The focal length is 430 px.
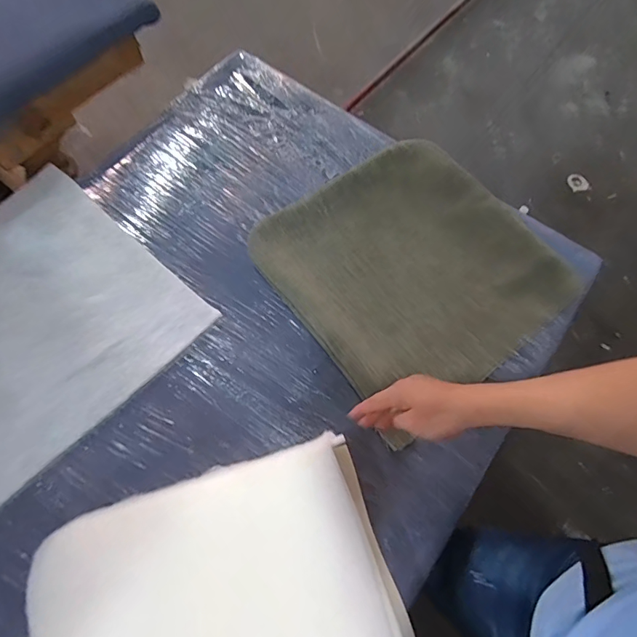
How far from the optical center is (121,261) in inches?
29.33

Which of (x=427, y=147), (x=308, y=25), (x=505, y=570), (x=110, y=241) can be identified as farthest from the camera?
(x=308, y=25)

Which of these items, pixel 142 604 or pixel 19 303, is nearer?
pixel 142 604

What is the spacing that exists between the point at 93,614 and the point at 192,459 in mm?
208

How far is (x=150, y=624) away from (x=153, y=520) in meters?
0.115

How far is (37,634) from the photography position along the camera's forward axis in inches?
19.39

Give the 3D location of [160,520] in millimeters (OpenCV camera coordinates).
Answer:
(-203, 259, 556)

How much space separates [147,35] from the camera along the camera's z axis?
187.0 centimetres

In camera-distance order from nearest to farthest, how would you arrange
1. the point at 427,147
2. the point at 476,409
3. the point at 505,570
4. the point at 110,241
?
the point at 476,409 → the point at 505,570 → the point at 110,241 → the point at 427,147

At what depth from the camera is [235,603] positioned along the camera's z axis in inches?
21.24

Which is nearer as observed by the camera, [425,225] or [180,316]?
[180,316]

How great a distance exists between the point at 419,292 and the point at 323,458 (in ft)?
1.150

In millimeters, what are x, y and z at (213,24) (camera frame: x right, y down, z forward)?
(-468, -1309, 1923)

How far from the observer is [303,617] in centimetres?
53.3

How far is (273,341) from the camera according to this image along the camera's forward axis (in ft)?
2.346

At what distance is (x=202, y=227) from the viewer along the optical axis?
0.803 metres

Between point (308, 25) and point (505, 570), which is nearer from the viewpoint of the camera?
point (505, 570)

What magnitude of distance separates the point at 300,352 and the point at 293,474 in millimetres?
204

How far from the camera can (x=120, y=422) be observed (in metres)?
0.651

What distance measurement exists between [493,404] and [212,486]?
369 millimetres

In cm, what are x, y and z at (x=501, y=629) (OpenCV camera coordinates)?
(20.7, 35.2, 48.9)

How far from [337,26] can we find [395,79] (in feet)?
1.213

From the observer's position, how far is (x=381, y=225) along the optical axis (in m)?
0.810
